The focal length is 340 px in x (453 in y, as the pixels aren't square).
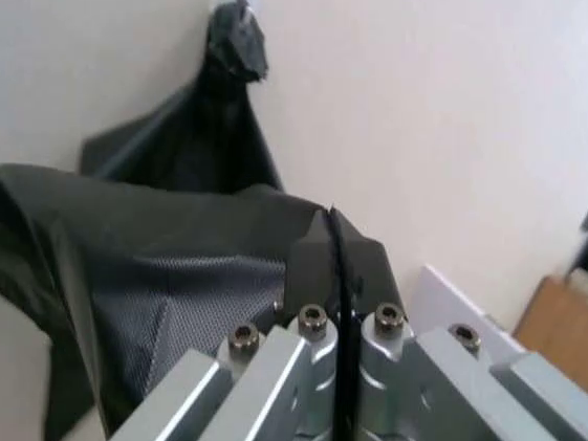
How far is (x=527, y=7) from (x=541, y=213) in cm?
66.4

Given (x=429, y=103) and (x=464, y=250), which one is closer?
(x=429, y=103)

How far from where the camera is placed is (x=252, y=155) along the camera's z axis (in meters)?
0.418

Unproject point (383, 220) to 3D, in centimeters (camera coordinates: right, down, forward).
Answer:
(18.0, 0.0, 67.9)

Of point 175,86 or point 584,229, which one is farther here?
point 584,229

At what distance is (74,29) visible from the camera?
314 millimetres

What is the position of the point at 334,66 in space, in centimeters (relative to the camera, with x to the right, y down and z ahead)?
(5.9, -16.4, 48.7)

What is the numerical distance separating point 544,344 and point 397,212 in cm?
104.9

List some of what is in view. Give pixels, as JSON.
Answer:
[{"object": "garbage bag", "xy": [166, 282]}]

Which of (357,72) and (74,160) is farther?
(357,72)

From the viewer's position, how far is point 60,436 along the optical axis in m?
0.382

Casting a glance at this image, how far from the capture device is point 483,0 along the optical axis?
60.9cm

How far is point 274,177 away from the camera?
431mm

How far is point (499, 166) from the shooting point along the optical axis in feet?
2.839

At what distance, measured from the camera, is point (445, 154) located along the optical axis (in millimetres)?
719

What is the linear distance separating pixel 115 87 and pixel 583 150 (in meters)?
1.435

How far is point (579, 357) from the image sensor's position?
122.7 centimetres

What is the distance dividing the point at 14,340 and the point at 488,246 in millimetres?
1097
